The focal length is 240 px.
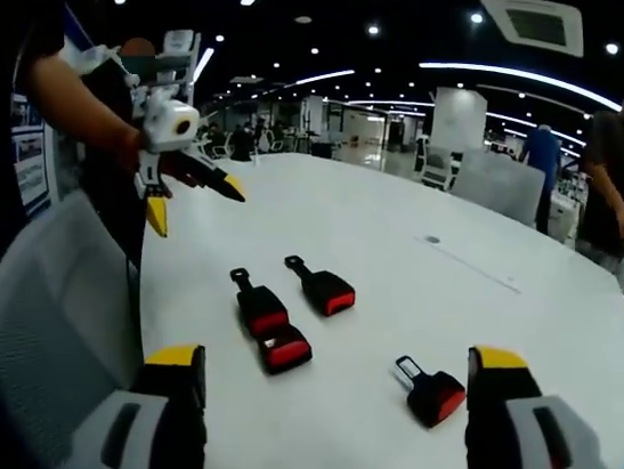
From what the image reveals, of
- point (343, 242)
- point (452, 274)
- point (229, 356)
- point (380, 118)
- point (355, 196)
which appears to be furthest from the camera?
point (380, 118)

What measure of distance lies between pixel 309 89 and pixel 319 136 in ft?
5.095

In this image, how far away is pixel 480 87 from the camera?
361.6 centimetres

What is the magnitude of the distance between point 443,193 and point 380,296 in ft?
2.836

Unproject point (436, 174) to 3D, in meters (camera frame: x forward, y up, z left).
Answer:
(2.571, 0.748, -1.489)

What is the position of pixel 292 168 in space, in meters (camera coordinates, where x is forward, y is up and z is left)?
(1.236, 0.349, 0.104)

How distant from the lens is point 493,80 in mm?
3114

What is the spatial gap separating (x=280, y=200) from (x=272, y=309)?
1.640 ft

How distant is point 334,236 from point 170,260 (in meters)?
0.340

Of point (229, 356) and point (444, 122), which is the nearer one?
point (229, 356)

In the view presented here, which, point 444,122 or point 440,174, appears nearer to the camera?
point 440,174

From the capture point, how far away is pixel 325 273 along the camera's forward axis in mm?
348

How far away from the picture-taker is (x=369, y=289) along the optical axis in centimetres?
35.4

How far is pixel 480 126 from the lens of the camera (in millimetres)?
3846

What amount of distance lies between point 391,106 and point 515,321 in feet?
20.726

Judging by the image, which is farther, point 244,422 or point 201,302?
point 201,302

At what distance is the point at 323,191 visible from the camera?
2.762ft

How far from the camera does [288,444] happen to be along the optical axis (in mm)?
147

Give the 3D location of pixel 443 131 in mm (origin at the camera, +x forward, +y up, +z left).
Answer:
(4390, 2308, -2842)

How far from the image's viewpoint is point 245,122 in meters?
5.465

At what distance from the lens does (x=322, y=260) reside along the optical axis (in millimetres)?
424

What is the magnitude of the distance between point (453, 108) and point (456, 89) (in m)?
0.518

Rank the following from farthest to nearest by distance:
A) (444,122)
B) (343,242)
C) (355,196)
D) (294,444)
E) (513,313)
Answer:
(444,122), (355,196), (343,242), (513,313), (294,444)
